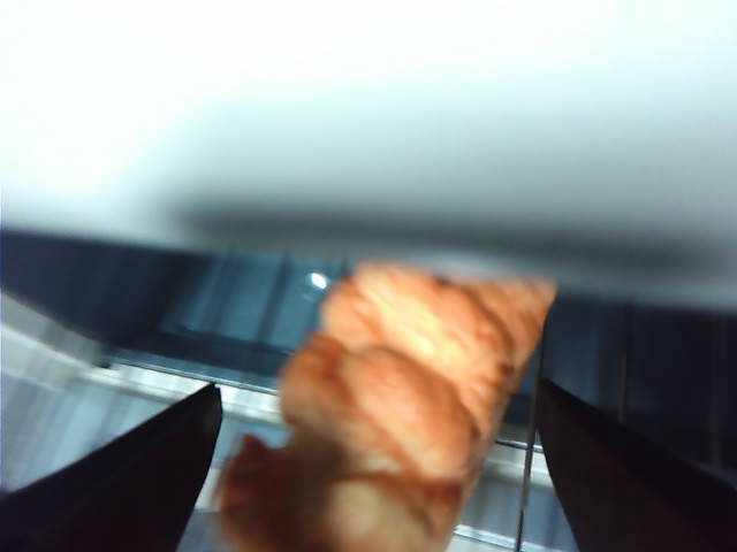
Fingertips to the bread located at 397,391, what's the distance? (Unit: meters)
0.005
